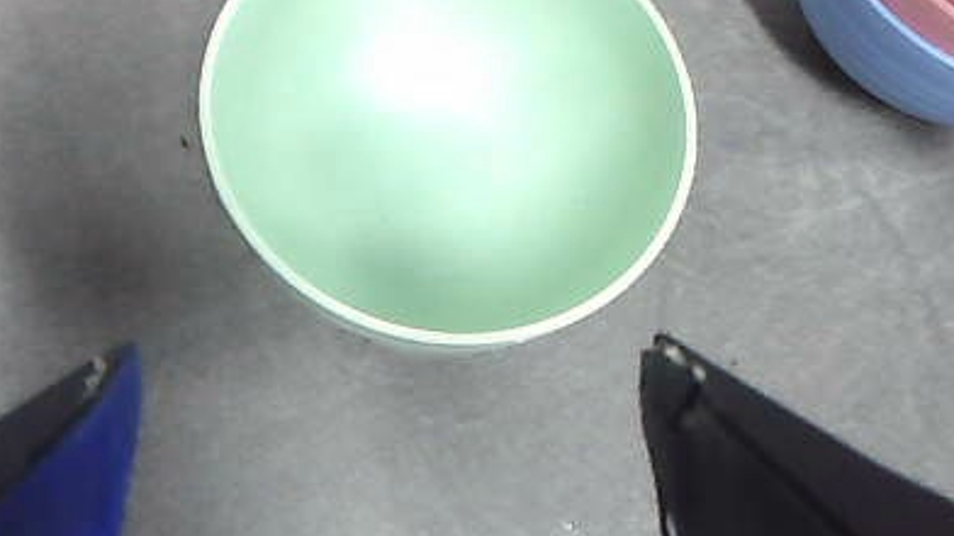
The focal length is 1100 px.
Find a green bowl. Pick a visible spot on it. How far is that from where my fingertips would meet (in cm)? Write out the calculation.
Where the fingertips would meet: pixel (393, 376), depth ≈ 13.3 cm
Green bowl: pixel (449, 101), depth ≈ 41.1 cm
Ahead = object depth − fingertip depth = 41.1 − 13.3 = 27.8 cm
Right of the fingertips ≈ 2.1 cm
Down from the fingertips ≈ -4.6 cm
Distance = √(ahead² + right² + down²) = √(27.8² + 2.1² + (-4.6)²) = 28.3 cm
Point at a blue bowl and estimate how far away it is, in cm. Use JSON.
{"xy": [874, 47], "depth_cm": 38.0}
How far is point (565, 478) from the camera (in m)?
0.367
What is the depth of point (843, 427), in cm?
38.1
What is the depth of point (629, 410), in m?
0.378
